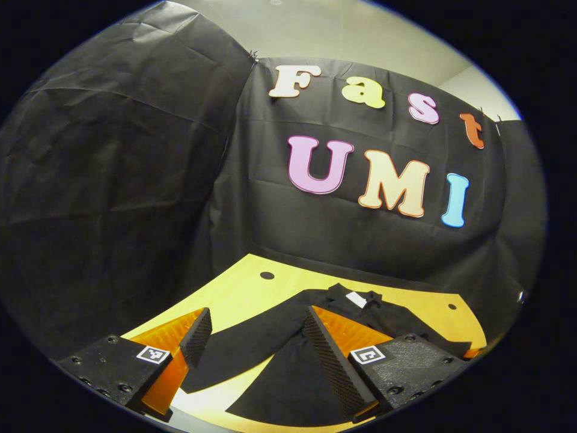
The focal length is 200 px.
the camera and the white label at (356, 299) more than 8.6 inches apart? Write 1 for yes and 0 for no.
1
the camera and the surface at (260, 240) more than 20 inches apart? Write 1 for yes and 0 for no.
1
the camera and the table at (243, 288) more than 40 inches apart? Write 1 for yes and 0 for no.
0
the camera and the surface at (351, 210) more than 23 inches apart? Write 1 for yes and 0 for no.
1
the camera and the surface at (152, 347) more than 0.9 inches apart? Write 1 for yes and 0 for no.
1
